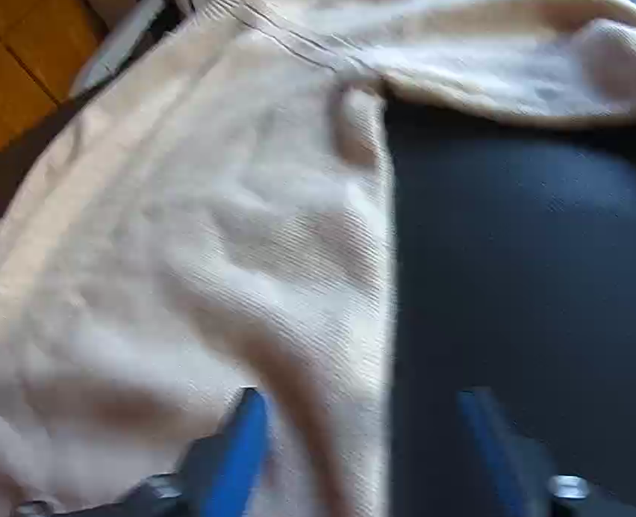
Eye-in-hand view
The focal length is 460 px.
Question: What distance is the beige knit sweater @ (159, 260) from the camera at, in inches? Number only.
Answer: 9.5

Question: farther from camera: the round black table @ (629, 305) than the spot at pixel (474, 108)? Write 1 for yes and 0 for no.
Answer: 0

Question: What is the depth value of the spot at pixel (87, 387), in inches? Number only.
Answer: 8.8

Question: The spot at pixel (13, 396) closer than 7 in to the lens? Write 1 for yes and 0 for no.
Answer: 0

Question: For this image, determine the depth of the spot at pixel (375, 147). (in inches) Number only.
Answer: 8.7

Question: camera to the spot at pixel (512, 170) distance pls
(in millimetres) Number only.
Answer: 208

